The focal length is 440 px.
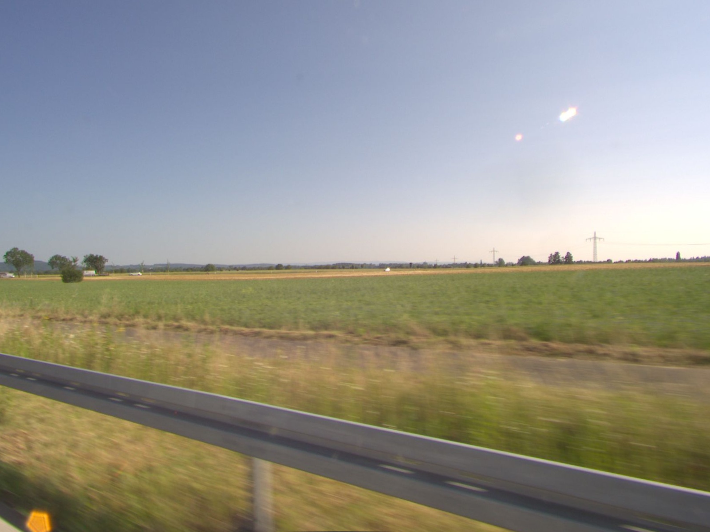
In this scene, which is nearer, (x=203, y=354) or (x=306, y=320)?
(x=203, y=354)

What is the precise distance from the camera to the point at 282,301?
2020 centimetres

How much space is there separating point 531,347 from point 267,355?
17.0ft

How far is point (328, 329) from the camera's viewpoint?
11753mm

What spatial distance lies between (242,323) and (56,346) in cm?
622

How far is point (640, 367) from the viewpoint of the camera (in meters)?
7.19

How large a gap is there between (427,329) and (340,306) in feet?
20.7

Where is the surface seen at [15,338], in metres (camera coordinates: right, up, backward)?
(-6.66, -1.37, -8.25)

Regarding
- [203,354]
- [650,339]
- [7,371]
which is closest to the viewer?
[7,371]

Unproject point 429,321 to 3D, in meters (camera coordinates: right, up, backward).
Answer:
(1.85, -1.34, -10.94)

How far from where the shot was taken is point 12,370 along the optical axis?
4.13 meters

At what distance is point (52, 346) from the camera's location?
786cm

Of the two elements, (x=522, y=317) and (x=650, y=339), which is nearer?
(x=650, y=339)

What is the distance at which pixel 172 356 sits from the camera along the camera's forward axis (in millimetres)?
6149

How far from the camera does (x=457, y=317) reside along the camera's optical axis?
1094cm

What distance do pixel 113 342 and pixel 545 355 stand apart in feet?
25.1

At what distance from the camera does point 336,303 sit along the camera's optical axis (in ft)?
59.8

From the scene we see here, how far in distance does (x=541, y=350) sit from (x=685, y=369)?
2136 mm

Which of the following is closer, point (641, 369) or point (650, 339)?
point (641, 369)

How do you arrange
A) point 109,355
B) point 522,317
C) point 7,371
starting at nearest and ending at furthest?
1. point 7,371
2. point 109,355
3. point 522,317

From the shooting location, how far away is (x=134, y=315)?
52.1 ft

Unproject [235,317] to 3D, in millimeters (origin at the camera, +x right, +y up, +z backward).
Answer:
(-3897, -1615, -14071)

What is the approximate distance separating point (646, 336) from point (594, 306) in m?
5.10
